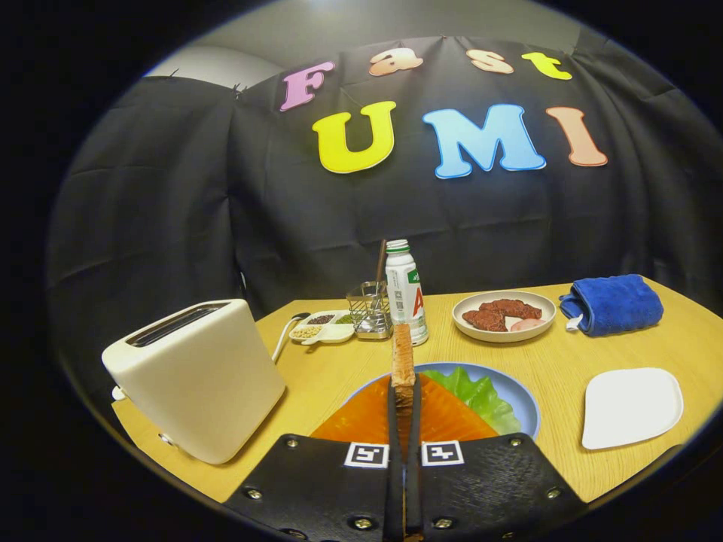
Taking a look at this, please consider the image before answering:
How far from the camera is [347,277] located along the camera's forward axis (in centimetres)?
84.2

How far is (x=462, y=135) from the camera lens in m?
0.617

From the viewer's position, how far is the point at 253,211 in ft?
3.013

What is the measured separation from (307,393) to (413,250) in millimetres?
570

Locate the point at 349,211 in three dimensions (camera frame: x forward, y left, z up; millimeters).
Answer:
(803, 44, 228)

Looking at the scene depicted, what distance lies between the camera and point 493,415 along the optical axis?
0.565 feet

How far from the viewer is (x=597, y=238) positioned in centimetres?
50.0

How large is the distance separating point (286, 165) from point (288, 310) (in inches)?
24.33

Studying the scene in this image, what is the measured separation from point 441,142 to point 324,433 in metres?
0.828

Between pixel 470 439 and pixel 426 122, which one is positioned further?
pixel 426 122

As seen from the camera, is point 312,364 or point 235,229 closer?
point 312,364

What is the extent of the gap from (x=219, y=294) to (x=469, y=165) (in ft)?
3.496

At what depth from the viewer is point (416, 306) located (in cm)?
40.7

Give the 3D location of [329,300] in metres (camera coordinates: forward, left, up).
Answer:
(0.813, 0.108, -0.112)

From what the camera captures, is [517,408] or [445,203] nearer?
[517,408]

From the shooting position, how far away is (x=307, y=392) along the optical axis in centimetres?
31.8

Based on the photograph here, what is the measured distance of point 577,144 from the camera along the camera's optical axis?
458mm

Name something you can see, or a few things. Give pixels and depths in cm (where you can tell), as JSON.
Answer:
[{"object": "empty tray", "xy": [630, 407]}, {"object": "greens", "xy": [476, 394], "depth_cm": 20.7}, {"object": "plate", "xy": [526, 407], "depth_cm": 16.4}, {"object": "toaster", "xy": [196, 376]}, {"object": "bottle", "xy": [405, 293], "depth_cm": 40.0}]
